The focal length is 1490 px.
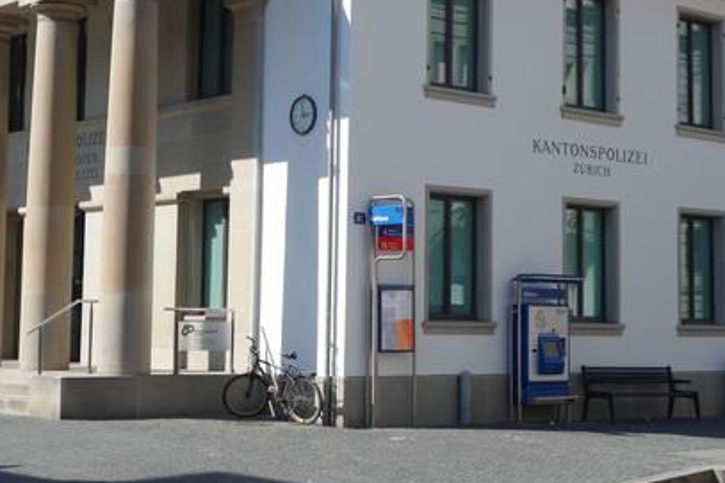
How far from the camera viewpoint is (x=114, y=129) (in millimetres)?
21520

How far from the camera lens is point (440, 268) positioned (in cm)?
2269

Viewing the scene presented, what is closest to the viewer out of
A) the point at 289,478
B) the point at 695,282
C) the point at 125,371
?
the point at 289,478

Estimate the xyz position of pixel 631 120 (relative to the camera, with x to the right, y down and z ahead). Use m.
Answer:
(4.61, -2.08, 25.49)

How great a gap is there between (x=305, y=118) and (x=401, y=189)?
5.79ft

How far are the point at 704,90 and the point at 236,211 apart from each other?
957 cm

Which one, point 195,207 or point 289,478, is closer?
point 289,478

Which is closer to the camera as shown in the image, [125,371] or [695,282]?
[125,371]

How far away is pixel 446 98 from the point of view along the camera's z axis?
22.5 metres

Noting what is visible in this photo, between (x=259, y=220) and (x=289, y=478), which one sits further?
(x=259, y=220)

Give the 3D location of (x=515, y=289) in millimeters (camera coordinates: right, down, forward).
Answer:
(2367, 738, 23134)

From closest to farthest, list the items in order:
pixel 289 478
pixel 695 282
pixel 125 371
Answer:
pixel 289 478 → pixel 125 371 → pixel 695 282

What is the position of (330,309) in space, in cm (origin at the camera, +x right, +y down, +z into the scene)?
(-46, 96, 2130)

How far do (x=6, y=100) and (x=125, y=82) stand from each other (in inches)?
191

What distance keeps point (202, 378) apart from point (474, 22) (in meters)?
6.98

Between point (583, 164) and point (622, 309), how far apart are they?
2.55 metres

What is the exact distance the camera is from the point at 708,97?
89.7 ft

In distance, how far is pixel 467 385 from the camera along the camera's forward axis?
22313 mm

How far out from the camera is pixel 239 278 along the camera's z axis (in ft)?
74.6

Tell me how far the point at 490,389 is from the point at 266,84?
5781 millimetres

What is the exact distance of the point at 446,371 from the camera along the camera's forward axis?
22.3m

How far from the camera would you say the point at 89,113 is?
88.7ft

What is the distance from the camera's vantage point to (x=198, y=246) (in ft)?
81.0
